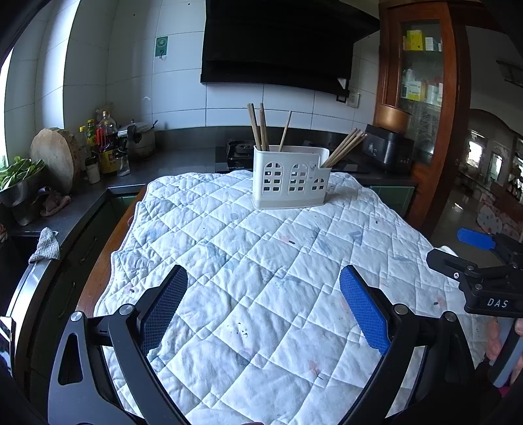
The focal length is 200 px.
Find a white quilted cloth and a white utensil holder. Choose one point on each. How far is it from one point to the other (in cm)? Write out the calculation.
White quilted cloth: pixel (264, 340), depth ≈ 21.3 cm
White utensil holder: pixel (289, 177), depth ≈ 45.8 cm
Difference across the image ≈ 24.3 cm
Depth difference = 45.8 - 21.3 = 24.5 cm
Straight-line distance = √(difference across the image² + depth difference²) = √(24.3² + 24.5²) = 34.5 cm
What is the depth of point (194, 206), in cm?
47.7
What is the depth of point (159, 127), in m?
0.999
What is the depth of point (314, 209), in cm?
50.6
